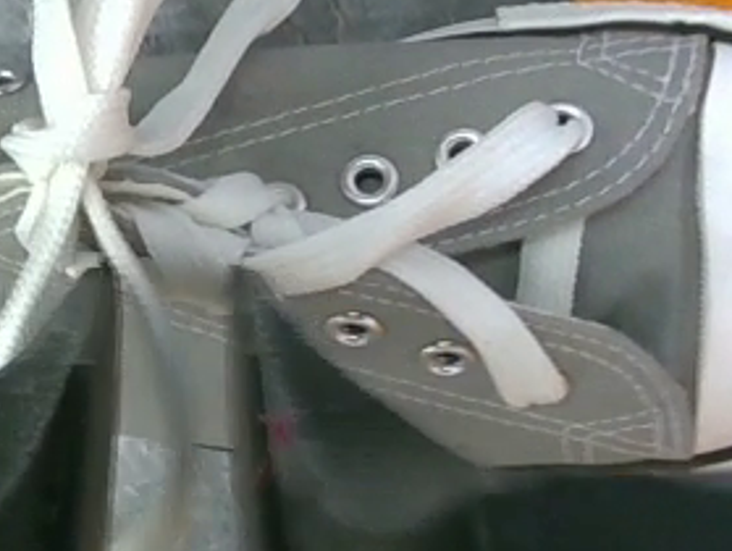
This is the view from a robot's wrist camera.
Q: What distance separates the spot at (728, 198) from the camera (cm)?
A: 17.6 centimetres.
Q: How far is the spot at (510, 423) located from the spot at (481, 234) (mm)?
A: 36 millimetres.
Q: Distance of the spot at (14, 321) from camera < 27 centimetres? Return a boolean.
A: True
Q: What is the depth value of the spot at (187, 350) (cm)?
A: 17.3 centimetres.
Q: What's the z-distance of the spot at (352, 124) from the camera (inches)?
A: 6.8 inches.
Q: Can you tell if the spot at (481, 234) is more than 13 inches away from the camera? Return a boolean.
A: False
